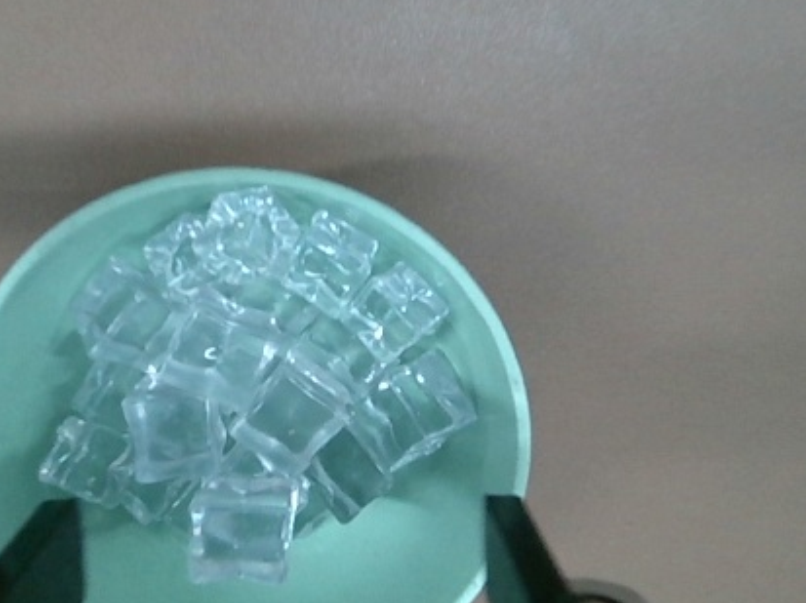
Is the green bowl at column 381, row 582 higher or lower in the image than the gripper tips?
Lower.
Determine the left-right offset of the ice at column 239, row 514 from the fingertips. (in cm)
1.3 cm to the left.
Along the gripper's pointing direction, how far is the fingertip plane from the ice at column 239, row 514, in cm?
Approximately 3.2 cm.
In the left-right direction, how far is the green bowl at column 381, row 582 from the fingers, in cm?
2.3 cm to the right.
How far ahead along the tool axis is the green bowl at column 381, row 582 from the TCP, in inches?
Approximately 0.9 in.
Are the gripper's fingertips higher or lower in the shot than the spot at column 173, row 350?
Lower.
